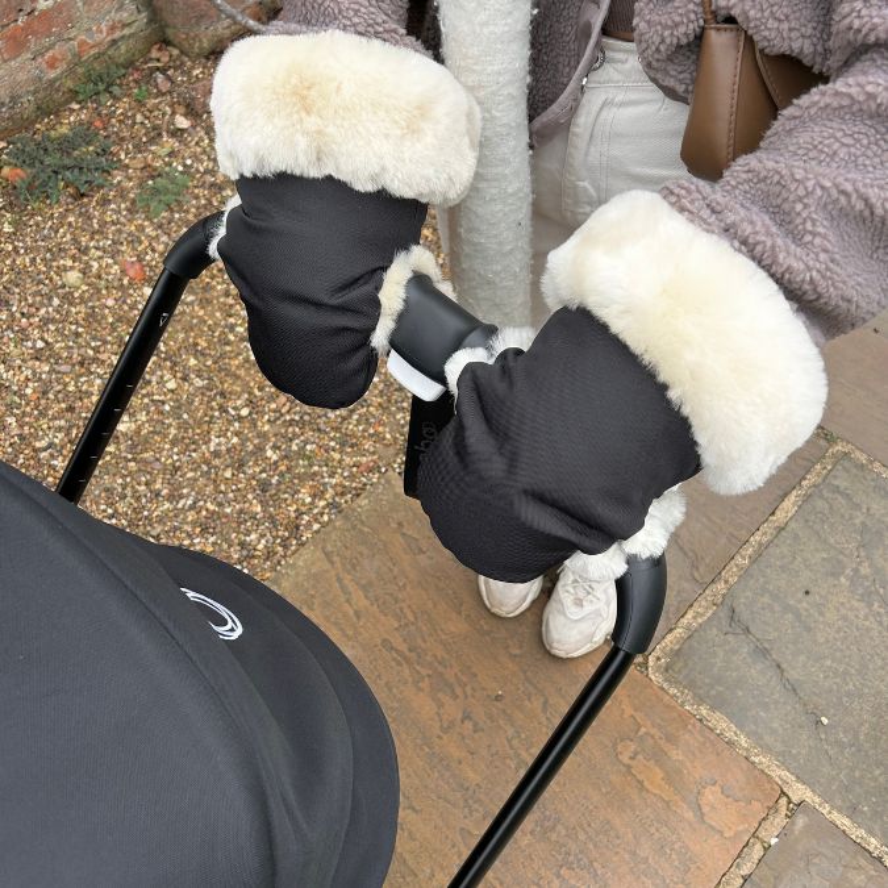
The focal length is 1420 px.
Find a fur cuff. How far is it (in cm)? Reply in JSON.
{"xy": [697, 333], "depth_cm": 97.9}
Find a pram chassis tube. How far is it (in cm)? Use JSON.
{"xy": [137, 355], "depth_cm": 133.7}
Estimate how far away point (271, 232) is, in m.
1.11
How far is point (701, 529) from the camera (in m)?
1.85
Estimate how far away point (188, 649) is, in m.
0.89
